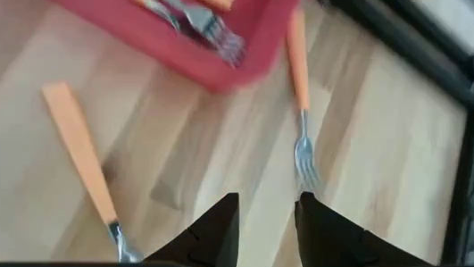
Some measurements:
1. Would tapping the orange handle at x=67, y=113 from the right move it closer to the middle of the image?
No
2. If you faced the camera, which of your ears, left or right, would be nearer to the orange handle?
Right
